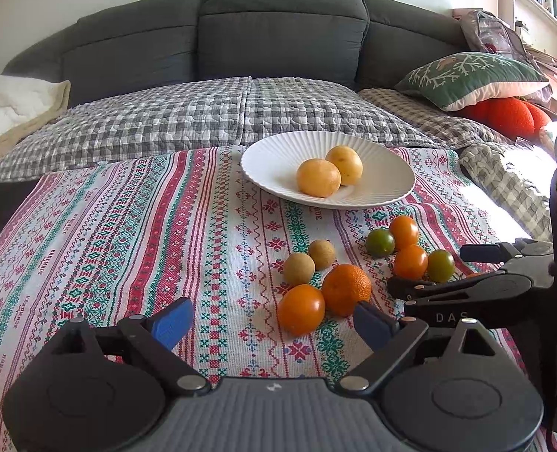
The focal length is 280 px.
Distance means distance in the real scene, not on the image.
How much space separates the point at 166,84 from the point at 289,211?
0.804m

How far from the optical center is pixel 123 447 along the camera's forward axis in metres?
0.033

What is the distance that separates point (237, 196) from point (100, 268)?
0.170 meters

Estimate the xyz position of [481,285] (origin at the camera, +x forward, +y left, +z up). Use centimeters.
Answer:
(13.5, -12.7, -3.6)

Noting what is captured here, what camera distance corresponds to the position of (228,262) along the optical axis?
0.229 m

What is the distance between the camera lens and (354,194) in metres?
0.322

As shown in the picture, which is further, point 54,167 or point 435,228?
point 54,167

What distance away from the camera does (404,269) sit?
0.216m

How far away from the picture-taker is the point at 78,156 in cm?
40.8

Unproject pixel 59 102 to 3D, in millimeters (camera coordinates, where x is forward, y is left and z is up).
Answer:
(707, 811, 475)

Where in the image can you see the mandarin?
[347,295]

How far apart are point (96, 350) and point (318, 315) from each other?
143 millimetres

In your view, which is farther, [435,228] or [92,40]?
[92,40]

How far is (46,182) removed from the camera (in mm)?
381

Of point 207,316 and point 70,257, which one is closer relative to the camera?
point 207,316

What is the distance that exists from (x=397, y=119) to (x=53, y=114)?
3.544ft

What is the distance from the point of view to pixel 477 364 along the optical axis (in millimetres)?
55

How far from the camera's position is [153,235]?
26.3cm
